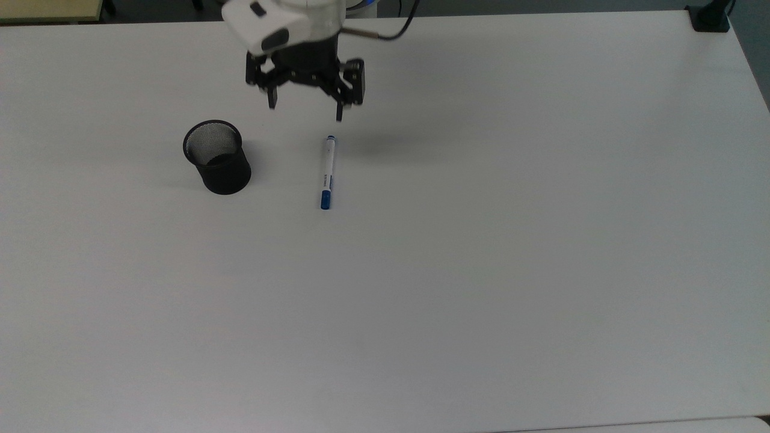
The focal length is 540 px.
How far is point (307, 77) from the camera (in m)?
0.666
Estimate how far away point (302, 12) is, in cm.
53.6
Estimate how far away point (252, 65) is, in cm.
66.0
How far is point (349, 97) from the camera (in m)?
0.694
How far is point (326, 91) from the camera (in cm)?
67.6
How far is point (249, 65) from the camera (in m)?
0.661
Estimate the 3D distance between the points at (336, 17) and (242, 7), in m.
0.096
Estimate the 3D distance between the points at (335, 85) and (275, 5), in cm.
16.0
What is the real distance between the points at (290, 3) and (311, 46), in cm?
6.4
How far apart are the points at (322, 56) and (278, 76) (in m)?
0.083
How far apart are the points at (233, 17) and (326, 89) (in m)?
0.160
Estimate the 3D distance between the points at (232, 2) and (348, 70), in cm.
16.2
